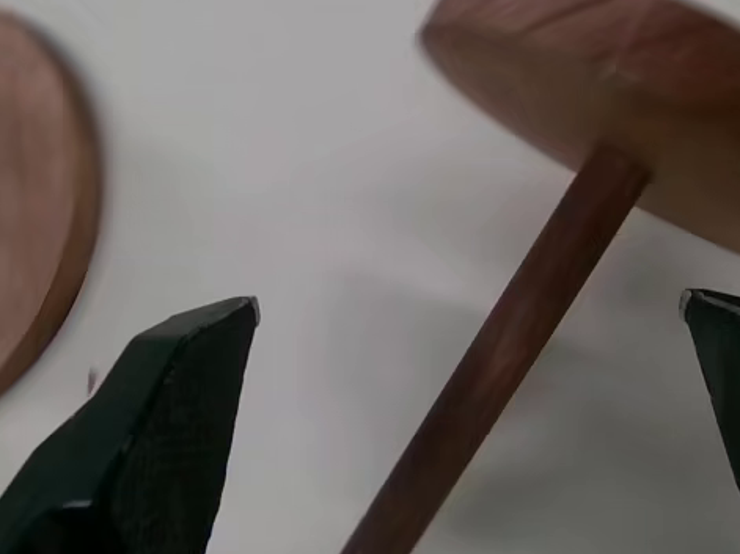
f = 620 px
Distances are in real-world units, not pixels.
How far would I have to move to get from point (723,43) to point (113,305) in a straight line? 16.3 cm
What's the camera depth reading for point (113,305)? 18.1 cm
I'm trying to tell which is farther from the camera, point (161,411) or point (222,404). Point (222,404)
From the camera's viewpoint, is point (200,386) closer in than point (16,206)? Yes
Can you estimate how far point (161,411) is from point (200,386)? 1.1 cm
